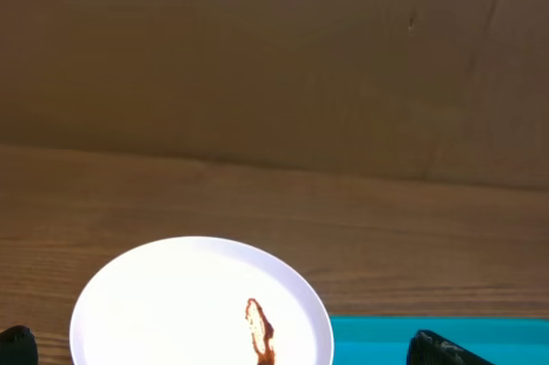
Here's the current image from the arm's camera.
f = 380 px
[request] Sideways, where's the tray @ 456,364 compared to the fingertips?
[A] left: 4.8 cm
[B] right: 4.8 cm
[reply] [B]
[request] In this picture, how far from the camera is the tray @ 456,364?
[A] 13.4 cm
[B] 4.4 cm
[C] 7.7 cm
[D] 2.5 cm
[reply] [C]
